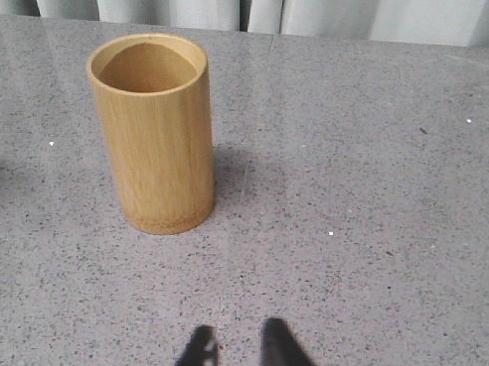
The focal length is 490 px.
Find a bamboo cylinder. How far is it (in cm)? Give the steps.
Position in the image: (147, 77)
Endpoints: (139, 35), (187, 229)
Size in pixels = √((187 - 139)² + (229 - 35)²) = 200 px
Physical size ≈ 14.8 cm
Distance = focal length · physical size / size in pixels = 490 · 14.8 / 200 = 36.3 cm
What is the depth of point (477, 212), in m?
0.414
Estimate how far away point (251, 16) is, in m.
0.632
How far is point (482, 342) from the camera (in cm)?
32.9
